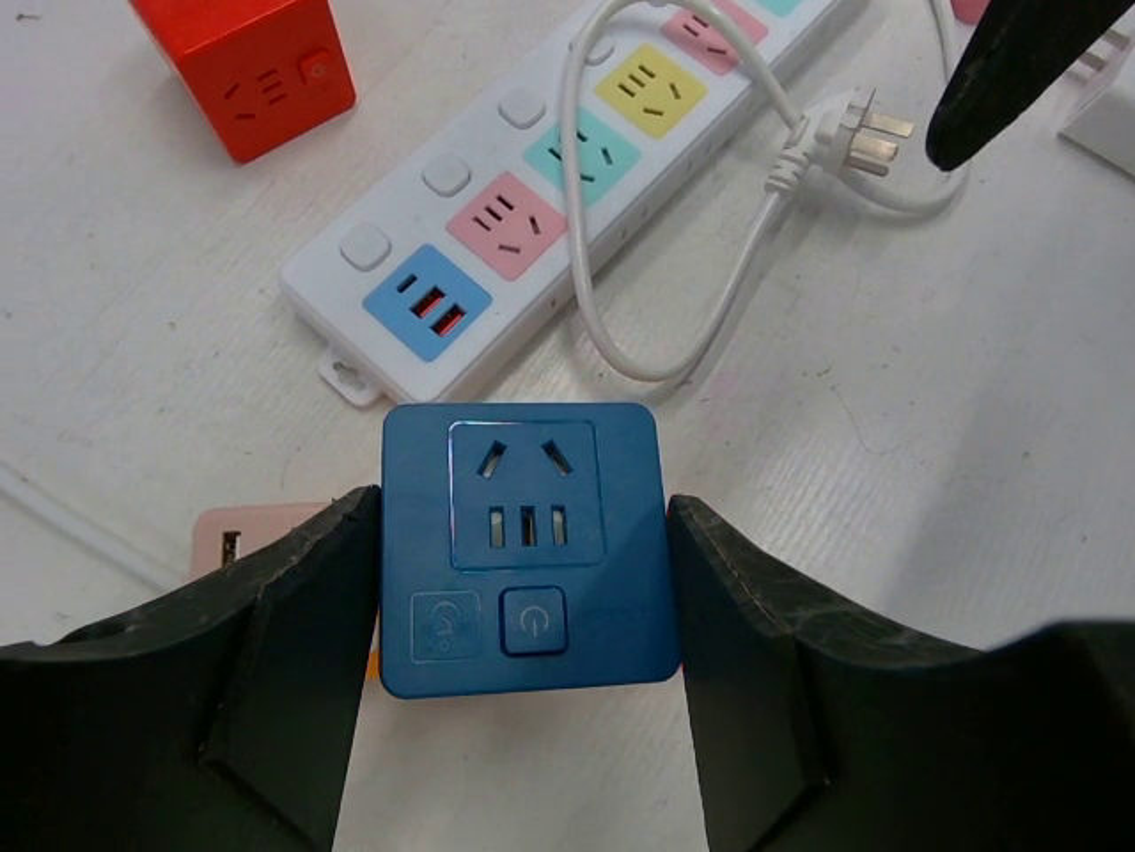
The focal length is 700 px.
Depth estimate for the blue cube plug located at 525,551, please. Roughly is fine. 14 cm
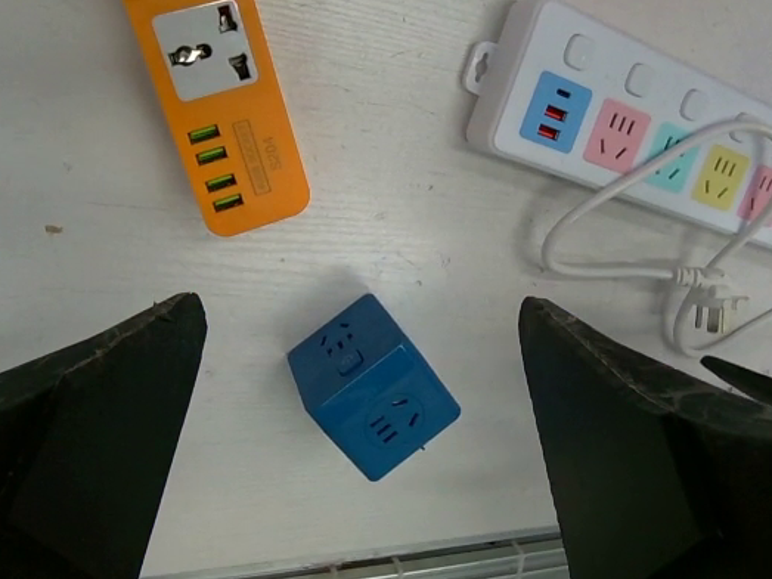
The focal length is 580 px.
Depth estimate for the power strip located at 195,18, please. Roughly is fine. 23 cm
